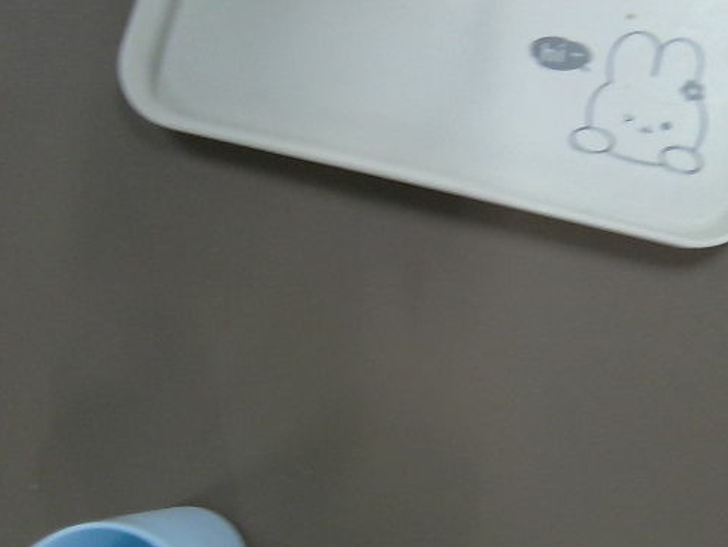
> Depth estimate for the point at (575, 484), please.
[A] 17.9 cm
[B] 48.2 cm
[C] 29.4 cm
[C] 29.4 cm
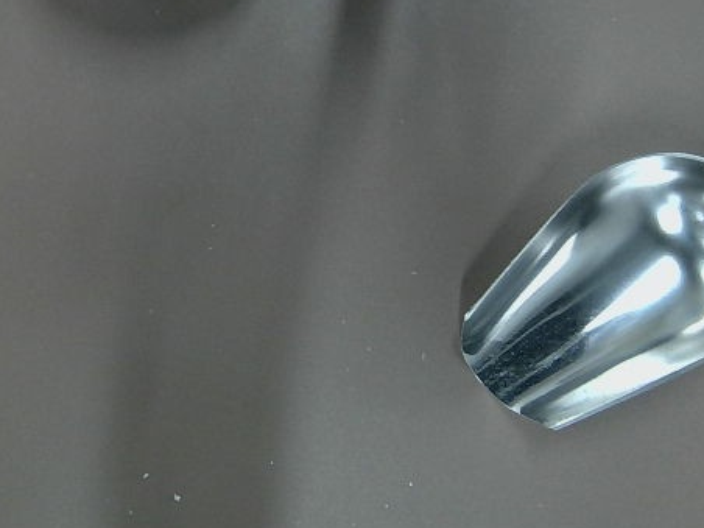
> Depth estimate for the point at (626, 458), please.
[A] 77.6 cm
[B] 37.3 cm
[B] 37.3 cm
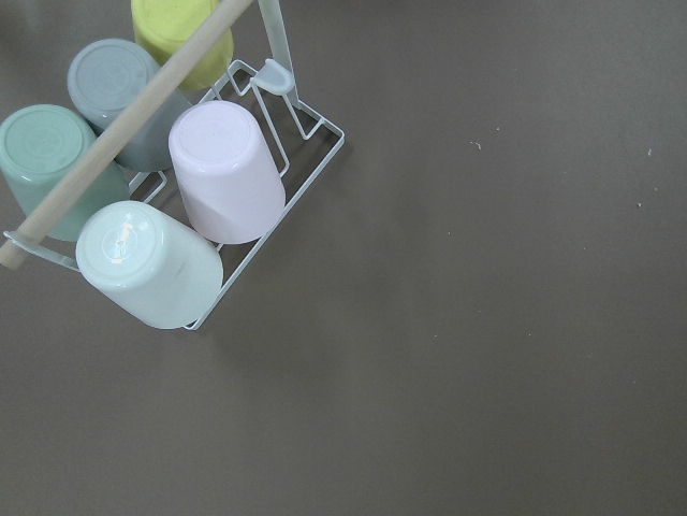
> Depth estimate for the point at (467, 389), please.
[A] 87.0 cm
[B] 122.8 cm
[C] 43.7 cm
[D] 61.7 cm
[C] 43.7 cm
